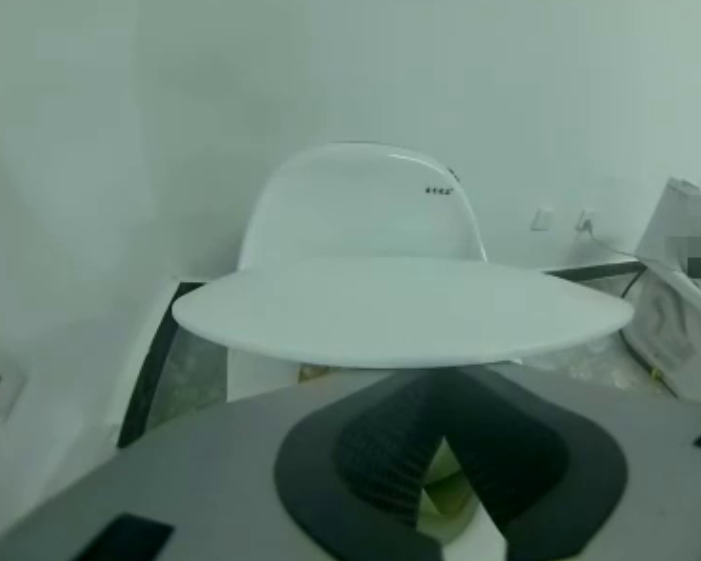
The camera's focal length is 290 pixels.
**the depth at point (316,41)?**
50.3 centimeters.

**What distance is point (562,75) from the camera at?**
51.2 centimeters.

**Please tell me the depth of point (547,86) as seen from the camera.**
53.9 centimeters.

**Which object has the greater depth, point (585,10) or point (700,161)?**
Point (700,161).

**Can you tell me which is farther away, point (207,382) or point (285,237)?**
Point (207,382).

